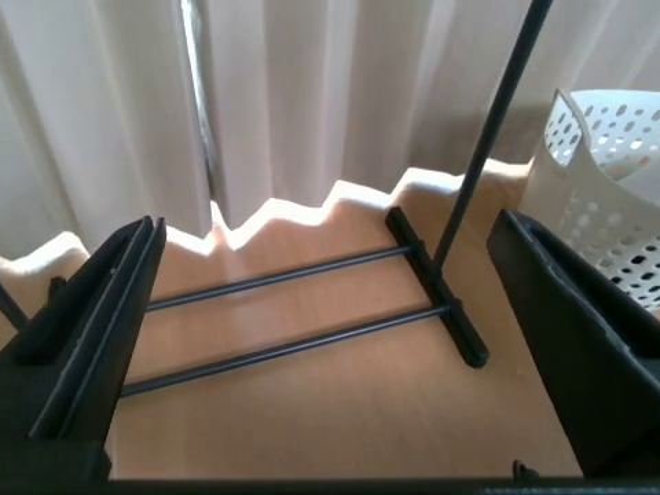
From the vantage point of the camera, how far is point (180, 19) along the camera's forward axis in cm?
66.3

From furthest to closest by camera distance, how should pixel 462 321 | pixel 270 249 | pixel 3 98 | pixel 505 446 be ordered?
pixel 270 249 → pixel 462 321 → pixel 505 446 → pixel 3 98

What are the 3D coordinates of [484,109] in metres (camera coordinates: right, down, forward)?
(0.348, -0.314, 1.049)

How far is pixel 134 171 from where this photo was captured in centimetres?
87.6

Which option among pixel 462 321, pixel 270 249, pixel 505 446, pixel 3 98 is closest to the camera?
pixel 3 98

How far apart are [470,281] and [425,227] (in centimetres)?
18.0

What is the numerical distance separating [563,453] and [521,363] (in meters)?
0.163

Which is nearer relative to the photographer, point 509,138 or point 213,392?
point 213,392

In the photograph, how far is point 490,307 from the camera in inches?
38.34

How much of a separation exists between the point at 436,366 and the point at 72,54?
82.4cm

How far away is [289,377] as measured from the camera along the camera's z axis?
2.738ft

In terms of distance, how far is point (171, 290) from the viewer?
943 mm

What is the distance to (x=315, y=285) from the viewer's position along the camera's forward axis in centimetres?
97.9

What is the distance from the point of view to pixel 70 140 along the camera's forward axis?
740 mm

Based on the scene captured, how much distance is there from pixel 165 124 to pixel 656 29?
1061 mm

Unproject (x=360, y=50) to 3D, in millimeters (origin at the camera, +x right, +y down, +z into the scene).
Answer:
(57, -375, 859)

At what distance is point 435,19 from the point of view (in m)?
0.813

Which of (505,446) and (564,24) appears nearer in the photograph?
(505,446)

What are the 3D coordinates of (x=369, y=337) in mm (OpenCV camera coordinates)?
(76, 178, 903)

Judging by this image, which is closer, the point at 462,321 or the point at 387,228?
the point at 462,321

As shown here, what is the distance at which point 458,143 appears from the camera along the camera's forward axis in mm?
1131

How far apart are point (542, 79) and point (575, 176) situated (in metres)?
0.363

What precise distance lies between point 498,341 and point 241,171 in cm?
62.2
